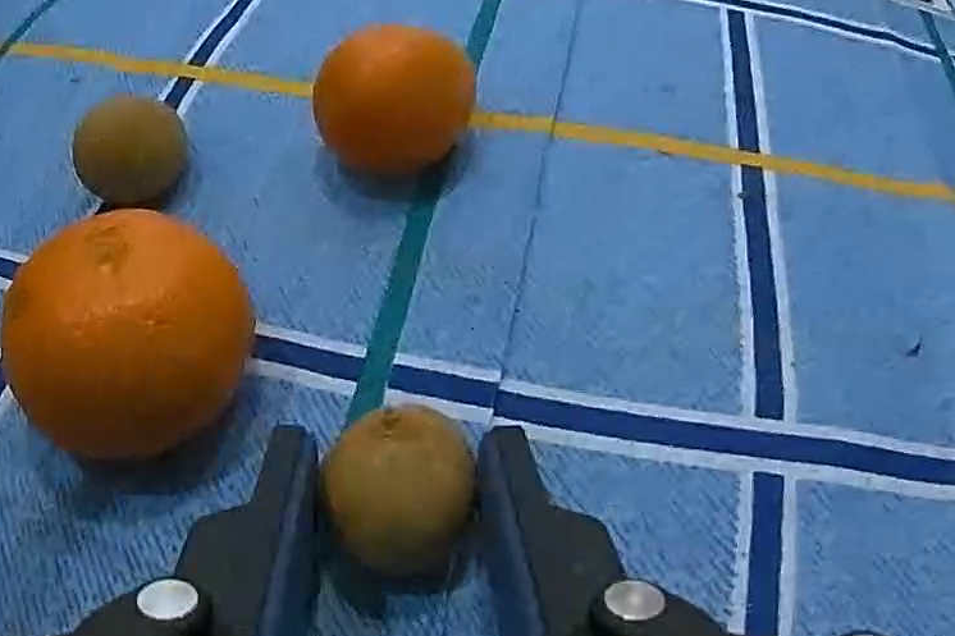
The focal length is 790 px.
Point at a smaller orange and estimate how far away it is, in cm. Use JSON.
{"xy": [396, 96], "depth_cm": 16.8}
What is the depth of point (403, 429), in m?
0.117
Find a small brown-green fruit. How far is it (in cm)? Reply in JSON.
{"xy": [398, 486], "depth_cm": 11.1}
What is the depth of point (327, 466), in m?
0.118
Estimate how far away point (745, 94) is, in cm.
19.5
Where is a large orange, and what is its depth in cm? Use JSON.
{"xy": [127, 333], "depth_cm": 12.1}
